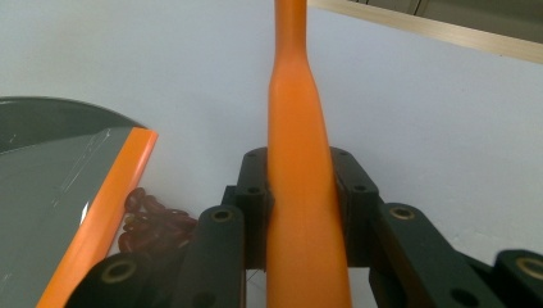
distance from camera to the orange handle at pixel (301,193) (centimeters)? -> 8.6 centimeters or so.
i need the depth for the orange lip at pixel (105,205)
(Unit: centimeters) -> Maybe 15.8 centimeters.
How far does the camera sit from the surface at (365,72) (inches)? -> The camera is 10.0 inches from the surface at (365,72).
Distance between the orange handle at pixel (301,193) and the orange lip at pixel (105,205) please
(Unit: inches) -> Roughly 5.0 inches in a straight line.
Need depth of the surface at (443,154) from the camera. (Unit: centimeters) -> I'd estimate 19.1 centimeters.
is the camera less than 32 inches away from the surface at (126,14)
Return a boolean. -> true
